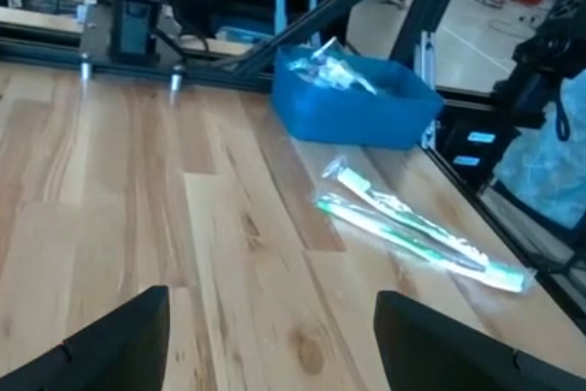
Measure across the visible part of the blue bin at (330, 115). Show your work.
Actual span ≈ 19.6 cm
Edge pixels: (273, 89), (436, 114)
Span in the image = √((436 - 273)² + (114 - 89)²) = 165 px
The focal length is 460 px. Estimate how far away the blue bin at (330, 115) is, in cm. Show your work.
Depth = focal length · actual span / span in the image = 460 · 19.6 / 165 = 54.6 cm
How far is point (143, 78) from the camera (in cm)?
57.2
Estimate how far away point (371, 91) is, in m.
0.50
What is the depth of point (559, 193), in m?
2.07
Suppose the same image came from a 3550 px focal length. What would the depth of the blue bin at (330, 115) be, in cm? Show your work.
Depth = focal length · actual span / span in the image = 3550 · 19.6 / 165 = 421.7 cm
